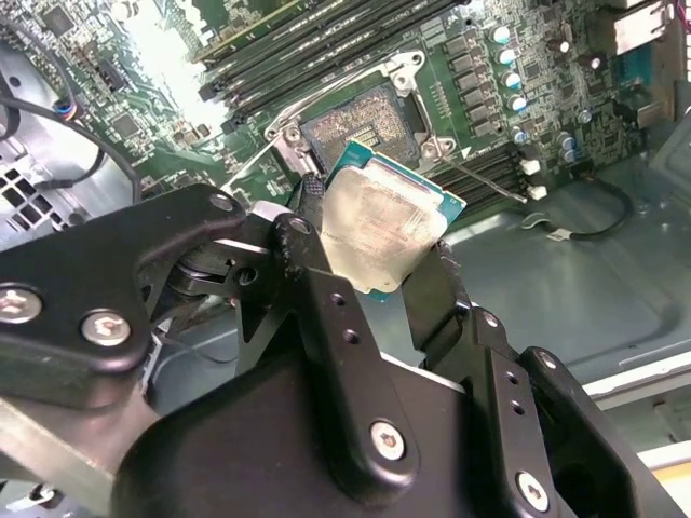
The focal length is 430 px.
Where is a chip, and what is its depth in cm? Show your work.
Location: (381, 229)
Endpoints: (323, 194), (425, 253)
Size in pixels = √((425 - 323)² + (253 - 194)²) = 118 px
Real size ≈ 4.1 cm
Depth = focal length · real size / size in pixels = 430 · 4.1 / 118 = 14.9 cm
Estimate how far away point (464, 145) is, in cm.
26.7
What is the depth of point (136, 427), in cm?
6.0
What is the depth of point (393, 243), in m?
0.148
